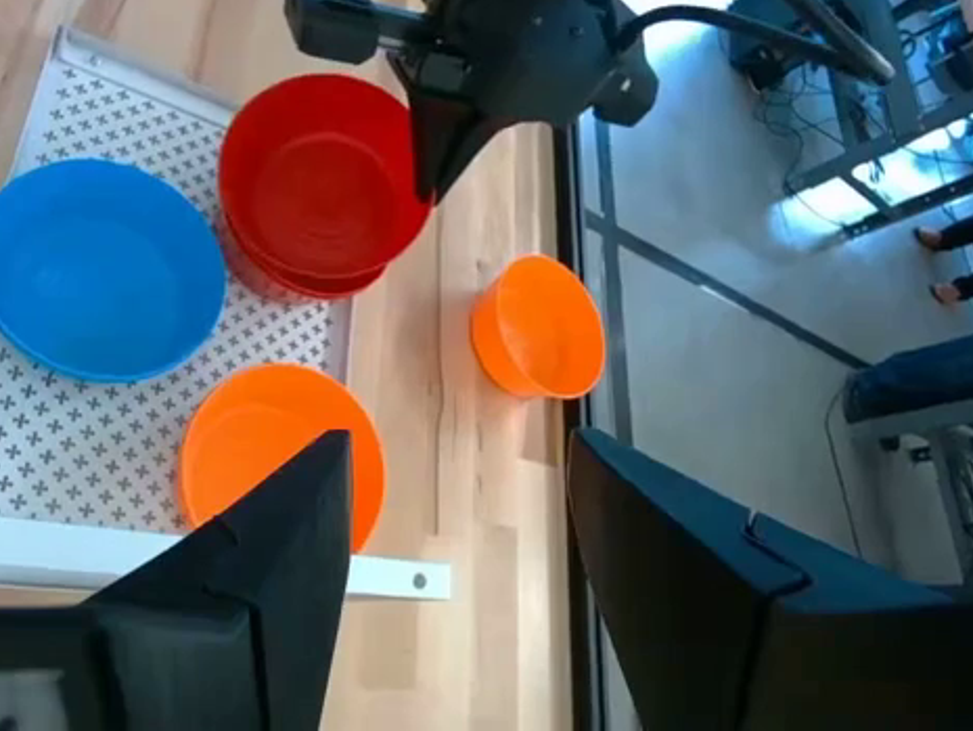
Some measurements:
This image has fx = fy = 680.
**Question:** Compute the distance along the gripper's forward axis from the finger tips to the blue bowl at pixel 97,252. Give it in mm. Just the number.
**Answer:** 283

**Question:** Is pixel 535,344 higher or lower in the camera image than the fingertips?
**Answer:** higher

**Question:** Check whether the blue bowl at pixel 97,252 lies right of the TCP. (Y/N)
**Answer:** N

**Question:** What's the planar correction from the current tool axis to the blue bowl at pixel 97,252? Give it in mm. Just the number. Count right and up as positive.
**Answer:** -190, -27

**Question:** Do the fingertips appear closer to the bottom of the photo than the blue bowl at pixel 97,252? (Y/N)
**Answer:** Y

